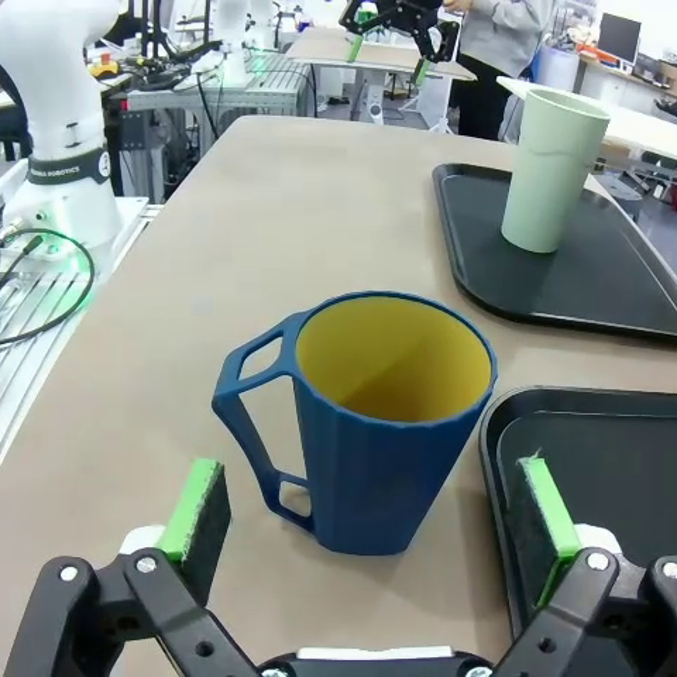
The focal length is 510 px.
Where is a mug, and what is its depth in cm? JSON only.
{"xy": [394, 374], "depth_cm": 23.7}
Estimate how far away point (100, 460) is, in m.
0.265
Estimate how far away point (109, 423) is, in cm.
28.6
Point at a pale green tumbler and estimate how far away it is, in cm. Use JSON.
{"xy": [563, 126], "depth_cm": 41.4}
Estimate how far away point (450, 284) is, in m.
0.446
